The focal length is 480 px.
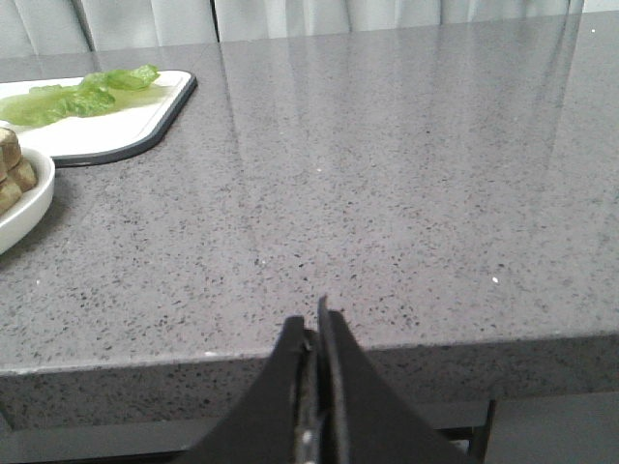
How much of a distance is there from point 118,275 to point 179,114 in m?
0.25

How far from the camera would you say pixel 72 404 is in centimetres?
20.4

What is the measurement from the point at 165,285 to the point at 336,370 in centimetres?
16.8

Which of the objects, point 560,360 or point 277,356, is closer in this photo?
point 277,356

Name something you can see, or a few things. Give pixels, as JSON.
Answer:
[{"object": "plate", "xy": [23, 208]}]

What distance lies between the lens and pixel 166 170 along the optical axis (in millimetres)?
352

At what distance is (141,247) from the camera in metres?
0.27

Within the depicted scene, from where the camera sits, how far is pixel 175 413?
0.21 m

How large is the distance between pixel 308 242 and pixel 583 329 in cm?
13.3

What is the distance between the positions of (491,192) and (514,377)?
4.89 inches

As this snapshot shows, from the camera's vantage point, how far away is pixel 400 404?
0.07 m

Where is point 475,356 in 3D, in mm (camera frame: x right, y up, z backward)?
(69, -55, -196)

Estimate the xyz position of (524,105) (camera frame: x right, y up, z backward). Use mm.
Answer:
(187, 99, -412)

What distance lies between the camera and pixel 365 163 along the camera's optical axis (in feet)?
1.11

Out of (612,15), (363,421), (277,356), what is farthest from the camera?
(612,15)

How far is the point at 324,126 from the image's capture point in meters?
0.41

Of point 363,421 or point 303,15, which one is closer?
point 363,421

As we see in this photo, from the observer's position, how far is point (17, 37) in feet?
2.38
